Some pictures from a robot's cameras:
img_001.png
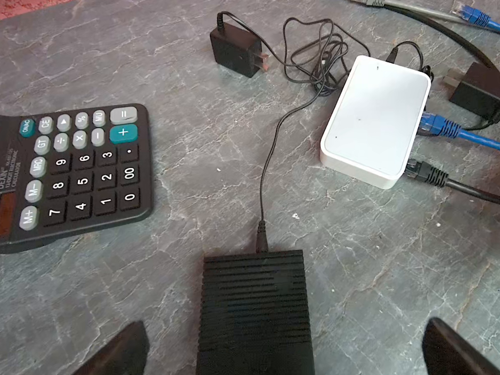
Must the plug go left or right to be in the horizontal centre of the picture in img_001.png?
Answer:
Left.
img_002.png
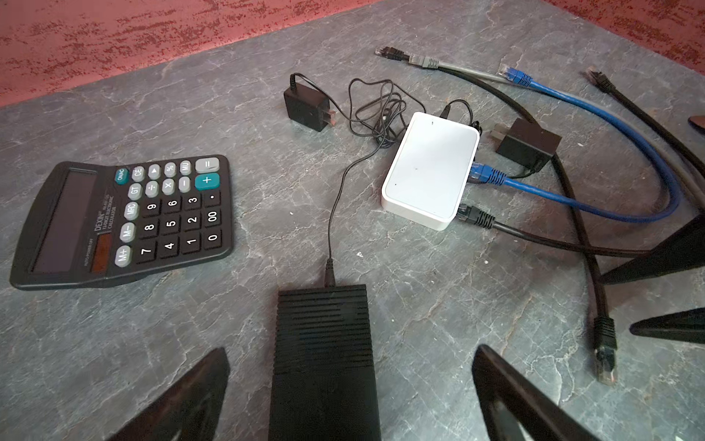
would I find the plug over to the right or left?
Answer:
Right.
